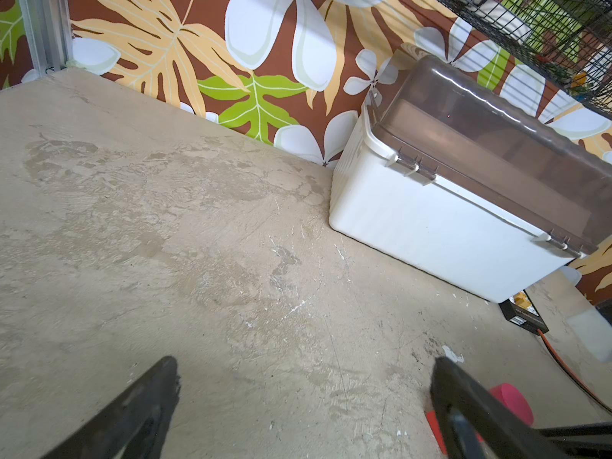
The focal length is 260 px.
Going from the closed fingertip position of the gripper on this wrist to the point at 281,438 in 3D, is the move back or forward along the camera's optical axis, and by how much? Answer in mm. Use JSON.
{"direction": "forward", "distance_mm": 91}

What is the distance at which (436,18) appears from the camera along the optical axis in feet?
1.303

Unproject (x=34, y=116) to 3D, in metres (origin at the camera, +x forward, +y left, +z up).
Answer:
(0.289, 0.308, 0.120)

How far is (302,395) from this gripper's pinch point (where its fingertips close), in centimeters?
13.8

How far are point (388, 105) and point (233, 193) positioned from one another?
21.3cm

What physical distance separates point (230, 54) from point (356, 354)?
45.3cm

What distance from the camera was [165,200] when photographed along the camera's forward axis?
0.939 ft

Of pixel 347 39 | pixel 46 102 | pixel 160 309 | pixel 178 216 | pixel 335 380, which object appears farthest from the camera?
pixel 347 39

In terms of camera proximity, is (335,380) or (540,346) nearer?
(335,380)

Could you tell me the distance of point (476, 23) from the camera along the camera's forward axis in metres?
0.311

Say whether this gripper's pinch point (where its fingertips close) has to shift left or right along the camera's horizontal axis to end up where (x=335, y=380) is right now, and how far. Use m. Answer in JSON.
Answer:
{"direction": "right", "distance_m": 0.027}

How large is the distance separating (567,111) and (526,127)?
1.233 ft

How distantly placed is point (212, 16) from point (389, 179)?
357 mm

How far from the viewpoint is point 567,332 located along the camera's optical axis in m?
0.464

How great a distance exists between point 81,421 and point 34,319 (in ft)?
0.240

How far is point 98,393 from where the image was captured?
16.1 centimetres

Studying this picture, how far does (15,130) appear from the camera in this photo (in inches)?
10.40

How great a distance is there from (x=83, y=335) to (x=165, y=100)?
16.24 inches

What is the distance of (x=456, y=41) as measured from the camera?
0.417 meters

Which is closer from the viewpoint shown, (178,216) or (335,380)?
(335,380)

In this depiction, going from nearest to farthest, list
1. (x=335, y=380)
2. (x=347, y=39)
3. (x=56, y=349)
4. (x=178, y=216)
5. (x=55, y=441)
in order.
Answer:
(x=55, y=441)
(x=56, y=349)
(x=335, y=380)
(x=178, y=216)
(x=347, y=39)

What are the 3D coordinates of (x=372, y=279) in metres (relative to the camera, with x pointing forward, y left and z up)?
(0.340, -0.087, -0.061)

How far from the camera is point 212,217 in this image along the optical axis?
29.7cm

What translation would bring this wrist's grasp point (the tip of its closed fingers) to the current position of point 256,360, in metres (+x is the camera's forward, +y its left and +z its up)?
(0.118, 0.040, -0.051)

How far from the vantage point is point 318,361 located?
0.773ft

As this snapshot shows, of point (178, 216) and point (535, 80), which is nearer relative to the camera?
point (178, 216)

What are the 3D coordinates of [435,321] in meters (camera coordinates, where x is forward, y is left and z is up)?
(0.337, -0.168, -0.112)
